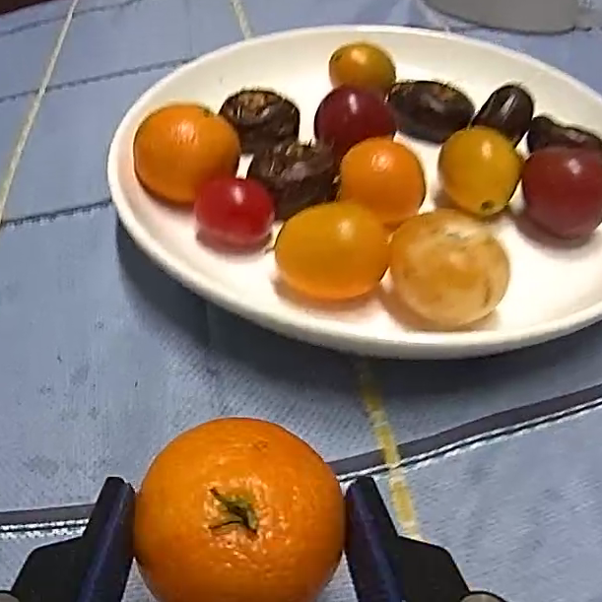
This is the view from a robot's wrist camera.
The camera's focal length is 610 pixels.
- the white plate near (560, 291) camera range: 21 cm
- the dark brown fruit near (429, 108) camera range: 27 cm
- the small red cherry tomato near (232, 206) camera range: 23 cm
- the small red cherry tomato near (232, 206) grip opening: 3 cm
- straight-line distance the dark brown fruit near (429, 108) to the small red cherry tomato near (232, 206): 12 cm
